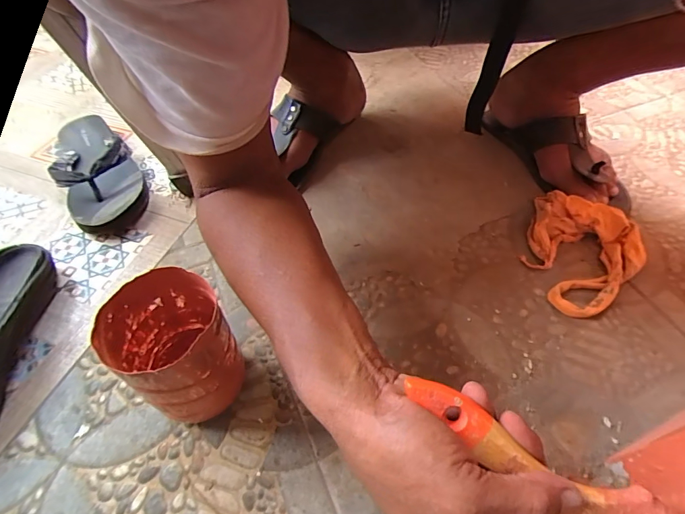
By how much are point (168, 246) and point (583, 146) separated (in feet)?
1.831

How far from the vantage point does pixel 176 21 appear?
22.3 cm

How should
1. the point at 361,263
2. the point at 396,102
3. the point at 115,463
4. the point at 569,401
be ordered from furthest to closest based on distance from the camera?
the point at 396,102 > the point at 361,263 > the point at 569,401 > the point at 115,463

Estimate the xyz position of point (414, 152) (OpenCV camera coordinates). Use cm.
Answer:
(10.8, -15.8, 59.7)

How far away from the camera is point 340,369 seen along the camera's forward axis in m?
0.240

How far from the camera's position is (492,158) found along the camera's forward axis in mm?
590

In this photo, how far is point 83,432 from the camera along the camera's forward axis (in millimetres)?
356

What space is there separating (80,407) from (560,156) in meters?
0.626

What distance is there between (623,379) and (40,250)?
628 mm

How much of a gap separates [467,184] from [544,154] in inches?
4.34

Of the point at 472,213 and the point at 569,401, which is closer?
the point at 569,401

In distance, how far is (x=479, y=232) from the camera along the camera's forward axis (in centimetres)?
50.5

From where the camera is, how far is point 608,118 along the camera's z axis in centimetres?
66.5

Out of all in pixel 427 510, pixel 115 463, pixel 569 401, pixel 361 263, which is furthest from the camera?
pixel 361 263

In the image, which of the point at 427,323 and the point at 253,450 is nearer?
the point at 253,450

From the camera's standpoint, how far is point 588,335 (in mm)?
418

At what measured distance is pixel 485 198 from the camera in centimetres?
54.5

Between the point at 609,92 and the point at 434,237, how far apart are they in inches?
19.48

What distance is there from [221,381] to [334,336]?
0.408ft

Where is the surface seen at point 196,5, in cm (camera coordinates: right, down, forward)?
(-8.1, -14.0, 22.1)

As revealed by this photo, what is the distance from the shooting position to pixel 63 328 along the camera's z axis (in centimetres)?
41.6

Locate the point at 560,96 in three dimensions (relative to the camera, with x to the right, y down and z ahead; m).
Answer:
(0.290, -0.213, 0.527)

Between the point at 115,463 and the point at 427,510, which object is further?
the point at 115,463
